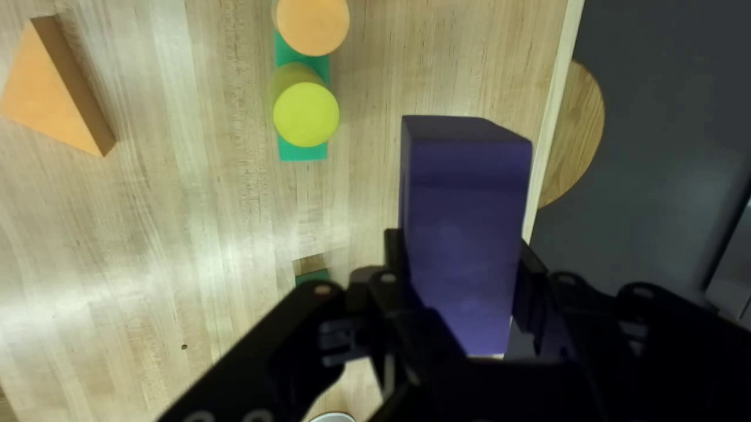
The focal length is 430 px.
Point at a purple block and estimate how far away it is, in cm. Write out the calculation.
Position in the image: (466, 234)
Edge pixels: (402, 234), (521, 238)
Size in pixels = √((521 − 402)² + (238 − 234)²) = 119 px
True size ≈ 4.1 cm
Depth = focal length × true size / size in pixels = 430 × 4.1 / 119 = 14.8 cm
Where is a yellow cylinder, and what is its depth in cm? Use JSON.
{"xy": [307, 113], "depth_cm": 24.7}
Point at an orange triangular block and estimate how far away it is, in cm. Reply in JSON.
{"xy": [52, 88], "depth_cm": 31.2}
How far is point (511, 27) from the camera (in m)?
0.417
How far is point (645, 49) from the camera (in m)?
1.583
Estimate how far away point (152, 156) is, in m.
0.387
